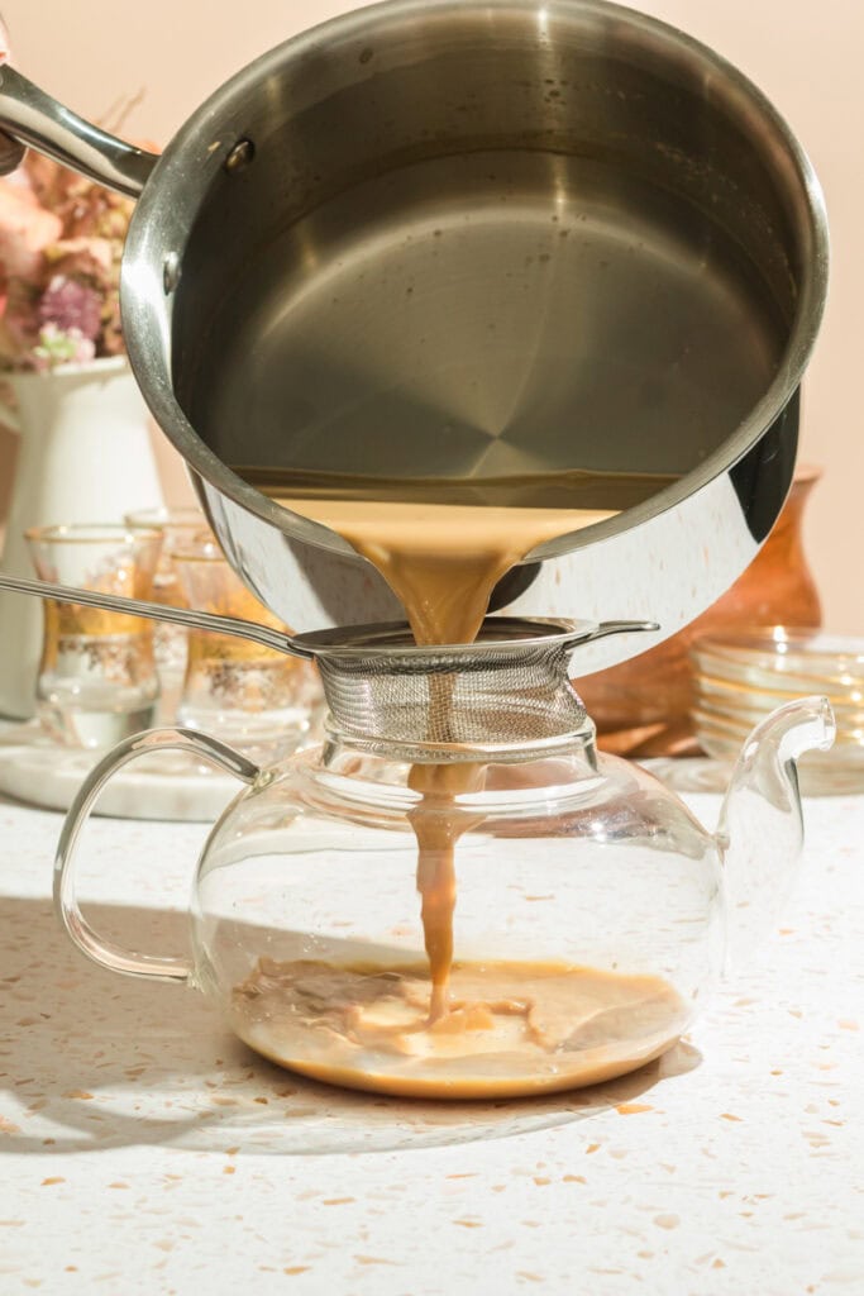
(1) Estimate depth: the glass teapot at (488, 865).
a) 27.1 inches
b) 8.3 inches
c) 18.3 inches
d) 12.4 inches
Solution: a
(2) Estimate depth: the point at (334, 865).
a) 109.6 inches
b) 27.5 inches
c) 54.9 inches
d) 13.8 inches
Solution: b
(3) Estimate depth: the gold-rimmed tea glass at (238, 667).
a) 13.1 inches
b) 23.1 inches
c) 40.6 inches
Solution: c
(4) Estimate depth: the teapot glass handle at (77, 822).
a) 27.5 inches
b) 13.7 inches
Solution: a
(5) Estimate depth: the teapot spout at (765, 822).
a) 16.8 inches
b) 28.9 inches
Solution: b
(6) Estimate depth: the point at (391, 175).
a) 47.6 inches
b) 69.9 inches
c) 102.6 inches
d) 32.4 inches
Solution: d
